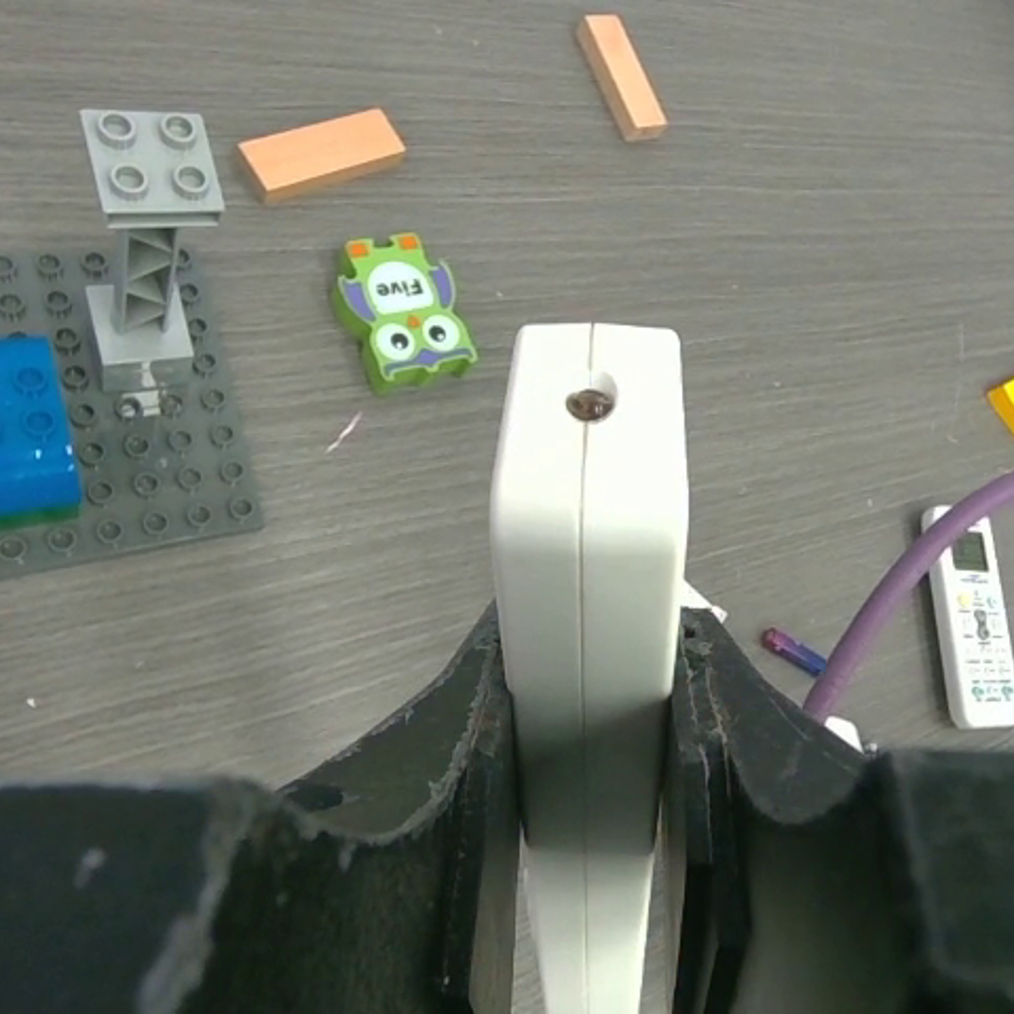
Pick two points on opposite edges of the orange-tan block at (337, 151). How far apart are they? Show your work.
True size: about 7.4 cm
Edge pixels: (252, 173), (397, 136)
Apparent size = sqrt((397 - 252)^2 + (173 - 136)^2) = 150 px
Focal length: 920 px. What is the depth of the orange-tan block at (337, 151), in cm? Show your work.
Distance = focal length * true size / apparent size = 920 * 7.4 / 150 = 45.4 cm
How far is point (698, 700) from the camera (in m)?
0.10
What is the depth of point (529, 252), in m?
0.48
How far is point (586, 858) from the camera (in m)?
0.13
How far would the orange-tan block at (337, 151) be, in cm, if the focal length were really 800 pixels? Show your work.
Distance = focal length * true size / apparent size = 800 * 7.4 / 150 = 39.5 cm
